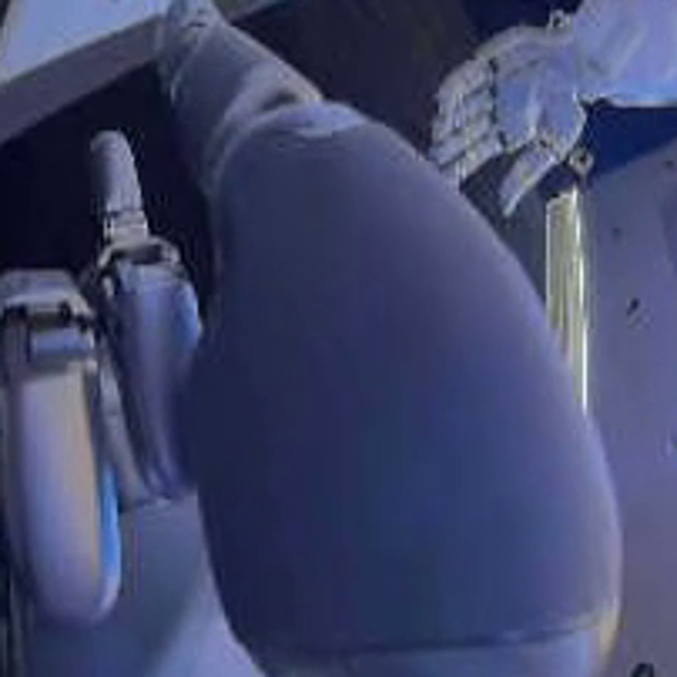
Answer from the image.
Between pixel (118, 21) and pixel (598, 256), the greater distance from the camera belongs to pixel (598, 256).
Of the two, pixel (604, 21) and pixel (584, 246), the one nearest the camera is pixel (604, 21).
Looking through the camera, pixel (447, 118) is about 41.3 centimetres away.
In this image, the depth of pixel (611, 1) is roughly 33.3 centimetres.
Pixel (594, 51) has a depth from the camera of 34.8 centimetres.
